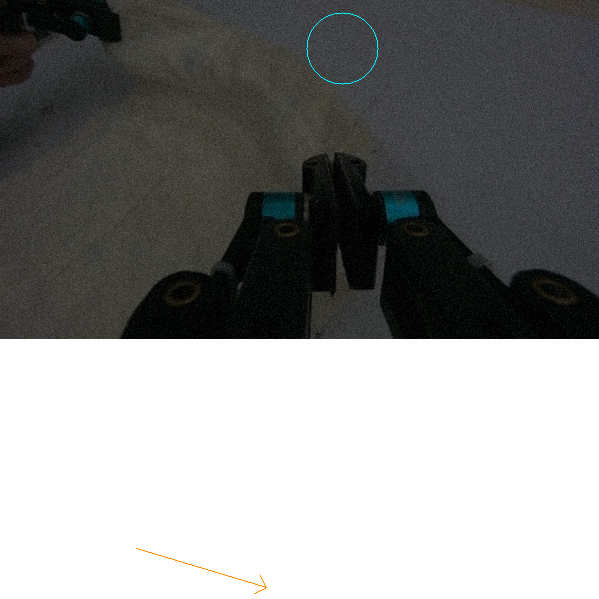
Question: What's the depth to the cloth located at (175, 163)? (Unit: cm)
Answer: About 23.5 cm.

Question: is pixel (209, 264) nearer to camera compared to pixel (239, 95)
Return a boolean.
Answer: True

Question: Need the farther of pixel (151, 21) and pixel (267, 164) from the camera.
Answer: Pixel (151, 21).

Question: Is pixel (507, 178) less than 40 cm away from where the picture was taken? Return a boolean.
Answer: True

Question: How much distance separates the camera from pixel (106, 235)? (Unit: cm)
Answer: About 21.5 cm.

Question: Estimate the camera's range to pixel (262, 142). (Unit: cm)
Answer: About 21.5 cm.

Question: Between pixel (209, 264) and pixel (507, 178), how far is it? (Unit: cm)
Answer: About 17.2 cm.

